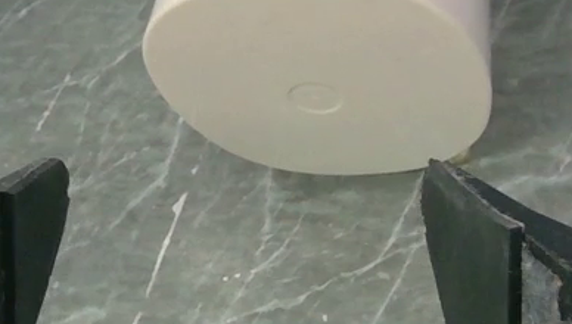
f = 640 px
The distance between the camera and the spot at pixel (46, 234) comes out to 139 mm.
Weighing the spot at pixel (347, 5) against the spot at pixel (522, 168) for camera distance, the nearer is the spot at pixel (347, 5).
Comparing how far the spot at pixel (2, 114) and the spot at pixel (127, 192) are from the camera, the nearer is the spot at pixel (127, 192).
